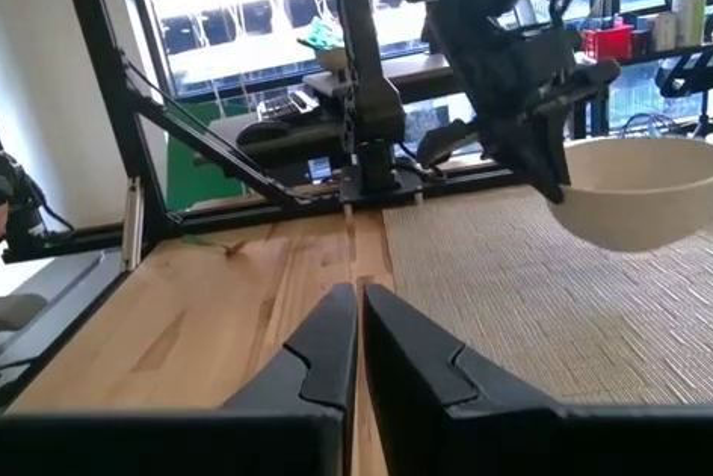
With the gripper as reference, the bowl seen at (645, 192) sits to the right.
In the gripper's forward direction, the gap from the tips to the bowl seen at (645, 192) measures 25.6 cm.
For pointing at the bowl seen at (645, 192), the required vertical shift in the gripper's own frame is down.
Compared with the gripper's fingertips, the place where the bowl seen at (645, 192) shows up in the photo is higher.
